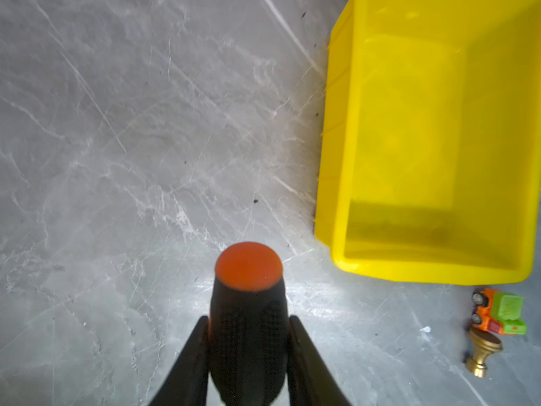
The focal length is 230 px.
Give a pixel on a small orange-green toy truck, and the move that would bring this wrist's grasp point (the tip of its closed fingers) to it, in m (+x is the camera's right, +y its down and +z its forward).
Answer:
(502,313), offset (0.269, 0.068, 0.184)

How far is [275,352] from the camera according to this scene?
7.2 cm

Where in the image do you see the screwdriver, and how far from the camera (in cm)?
(249,309), 7.0 cm

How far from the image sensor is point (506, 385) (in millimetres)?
321

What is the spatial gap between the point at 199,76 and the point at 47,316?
281 millimetres

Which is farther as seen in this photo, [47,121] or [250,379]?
[47,121]

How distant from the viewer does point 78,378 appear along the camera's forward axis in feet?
0.725

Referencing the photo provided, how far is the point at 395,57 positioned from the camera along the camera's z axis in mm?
269

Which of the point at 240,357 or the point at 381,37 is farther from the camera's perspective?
the point at 381,37

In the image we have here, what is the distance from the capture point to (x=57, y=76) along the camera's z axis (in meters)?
0.217

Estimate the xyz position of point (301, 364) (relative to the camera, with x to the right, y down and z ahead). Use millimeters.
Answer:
(8, 42, 65)

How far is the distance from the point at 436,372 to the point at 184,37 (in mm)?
479

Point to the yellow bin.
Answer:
(336, 140)

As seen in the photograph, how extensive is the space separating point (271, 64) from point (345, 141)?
0.132 m

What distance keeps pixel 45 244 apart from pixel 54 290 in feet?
0.147

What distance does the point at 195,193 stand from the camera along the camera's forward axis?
0.803ft

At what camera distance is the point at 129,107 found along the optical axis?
23.0 cm

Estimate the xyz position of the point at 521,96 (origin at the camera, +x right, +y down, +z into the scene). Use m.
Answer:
(0.235, -0.095, 0.231)

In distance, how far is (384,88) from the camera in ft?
0.892

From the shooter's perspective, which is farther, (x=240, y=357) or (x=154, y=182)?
(x=154, y=182)
